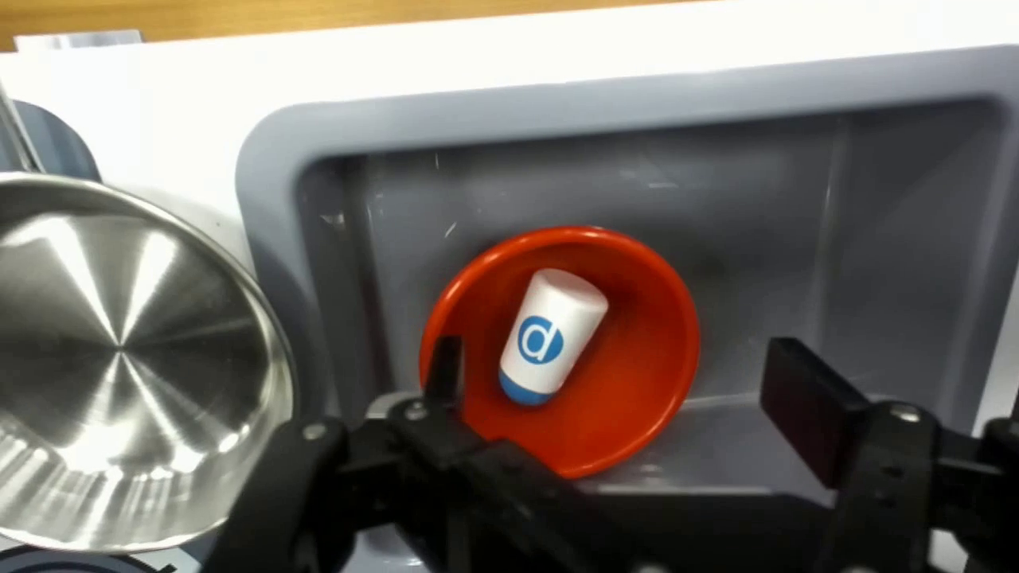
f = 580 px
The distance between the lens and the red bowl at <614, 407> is 25cm.
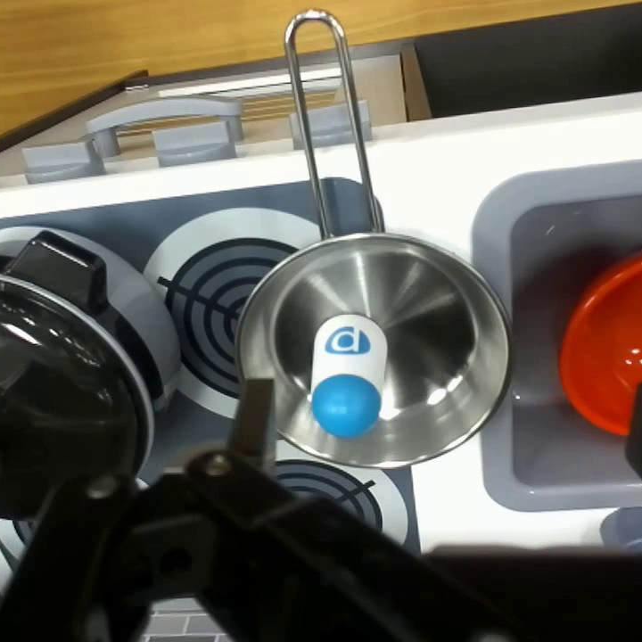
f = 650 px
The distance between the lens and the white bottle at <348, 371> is 26cm.
